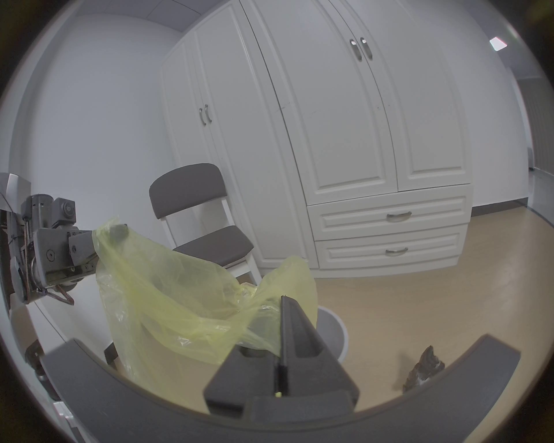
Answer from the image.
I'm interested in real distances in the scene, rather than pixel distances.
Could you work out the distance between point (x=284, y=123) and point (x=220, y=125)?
343 mm
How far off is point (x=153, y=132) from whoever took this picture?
775 mm
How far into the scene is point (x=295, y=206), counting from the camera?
696 mm
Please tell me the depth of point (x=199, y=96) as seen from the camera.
624 mm
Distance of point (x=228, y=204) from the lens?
842 mm
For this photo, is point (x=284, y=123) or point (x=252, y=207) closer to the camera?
point (x=284, y=123)
